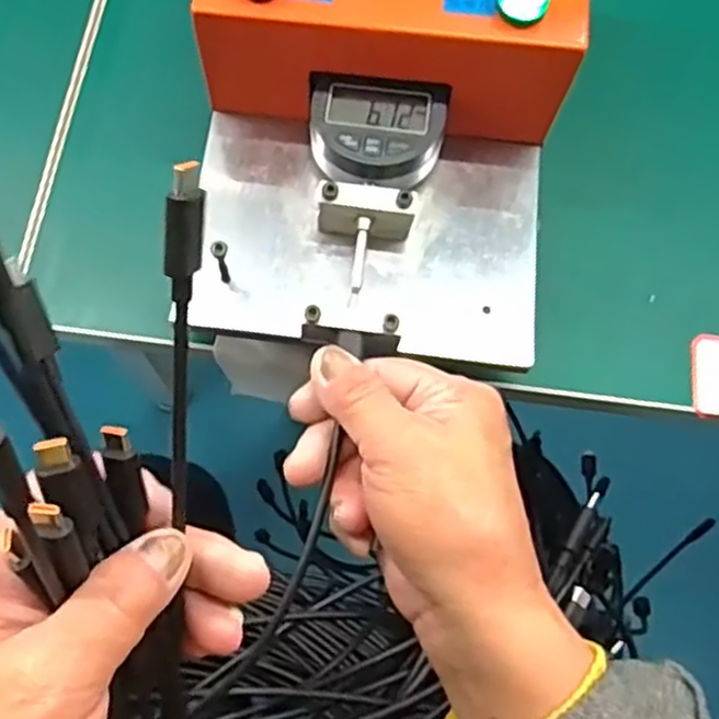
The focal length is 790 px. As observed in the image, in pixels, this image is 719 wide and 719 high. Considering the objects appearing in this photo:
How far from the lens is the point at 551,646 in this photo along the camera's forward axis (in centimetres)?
26.2

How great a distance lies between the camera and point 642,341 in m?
0.401

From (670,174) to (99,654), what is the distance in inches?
13.76

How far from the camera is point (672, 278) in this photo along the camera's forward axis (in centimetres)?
40.3

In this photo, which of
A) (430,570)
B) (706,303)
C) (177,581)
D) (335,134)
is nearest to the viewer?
(177,581)

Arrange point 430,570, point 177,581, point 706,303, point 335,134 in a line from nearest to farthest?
point 177,581, point 430,570, point 335,134, point 706,303

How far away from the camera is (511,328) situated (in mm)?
327

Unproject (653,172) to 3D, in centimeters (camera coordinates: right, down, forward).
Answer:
(15.1, -9.7, 41.2)

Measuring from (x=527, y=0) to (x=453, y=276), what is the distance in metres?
0.111

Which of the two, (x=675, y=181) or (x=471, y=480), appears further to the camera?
(x=675, y=181)

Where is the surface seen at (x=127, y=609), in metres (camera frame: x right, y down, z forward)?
(-0.059, 0.063, 0.203)

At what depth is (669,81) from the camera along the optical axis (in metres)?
0.414

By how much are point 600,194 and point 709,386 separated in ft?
0.409

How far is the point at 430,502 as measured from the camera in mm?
260

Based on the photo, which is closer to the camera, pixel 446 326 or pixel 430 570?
pixel 430 570

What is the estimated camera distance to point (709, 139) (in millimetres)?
403

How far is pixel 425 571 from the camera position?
26.2cm

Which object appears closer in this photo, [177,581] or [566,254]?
[177,581]

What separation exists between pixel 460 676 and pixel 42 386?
0.544 feet

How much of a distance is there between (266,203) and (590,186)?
0.185 metres

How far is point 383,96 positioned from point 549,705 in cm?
23.0

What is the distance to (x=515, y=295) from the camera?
1.088ft

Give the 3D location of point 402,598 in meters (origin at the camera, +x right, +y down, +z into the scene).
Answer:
(0.014, 0.082, 0.284)
